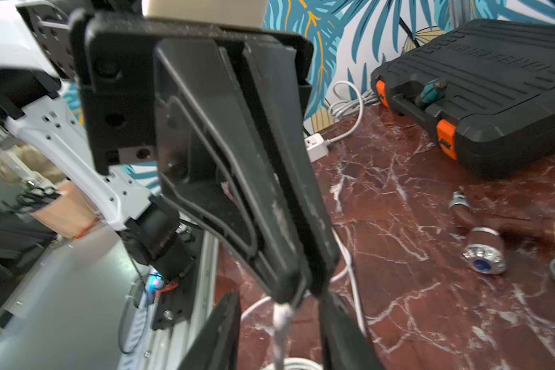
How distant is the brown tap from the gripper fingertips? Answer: 12.4 inches
